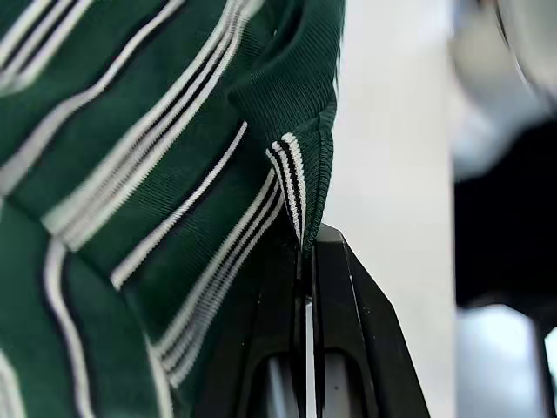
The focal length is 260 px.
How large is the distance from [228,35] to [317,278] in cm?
10.3

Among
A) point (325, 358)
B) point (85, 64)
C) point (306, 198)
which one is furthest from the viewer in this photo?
point (85, 64)

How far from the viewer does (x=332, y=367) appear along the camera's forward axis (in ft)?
0.17

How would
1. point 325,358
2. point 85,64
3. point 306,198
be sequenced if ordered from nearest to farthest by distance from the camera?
1. point 325,358
2. point 306,198
3. point 85,64

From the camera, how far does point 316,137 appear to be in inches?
2.97

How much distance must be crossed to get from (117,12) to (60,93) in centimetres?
4.2

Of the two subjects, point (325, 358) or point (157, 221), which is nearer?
point (325, 358)

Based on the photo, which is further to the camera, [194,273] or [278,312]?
[194,273]

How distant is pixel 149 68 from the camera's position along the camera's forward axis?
0.343 feet

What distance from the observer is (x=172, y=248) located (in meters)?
0.09

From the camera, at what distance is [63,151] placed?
0.10 metres

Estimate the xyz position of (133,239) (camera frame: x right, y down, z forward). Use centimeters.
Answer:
(-5.2, 0.5, 8.9)

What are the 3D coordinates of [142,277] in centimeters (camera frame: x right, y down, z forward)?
(-4.8, 1.8, 8.7)

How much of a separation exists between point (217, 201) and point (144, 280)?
35 mm

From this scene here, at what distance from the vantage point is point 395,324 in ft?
0.19

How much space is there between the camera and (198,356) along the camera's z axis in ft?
0.27

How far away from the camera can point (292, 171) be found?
7.4 centimetres

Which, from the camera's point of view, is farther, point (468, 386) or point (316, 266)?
point (468, 386)

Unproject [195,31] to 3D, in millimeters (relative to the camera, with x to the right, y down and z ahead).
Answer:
(-37, -77, 106)

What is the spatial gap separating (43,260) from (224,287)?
66 millimetres

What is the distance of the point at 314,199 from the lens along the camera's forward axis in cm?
7.3

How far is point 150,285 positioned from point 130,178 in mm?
38

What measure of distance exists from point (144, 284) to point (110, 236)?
0.02 metres
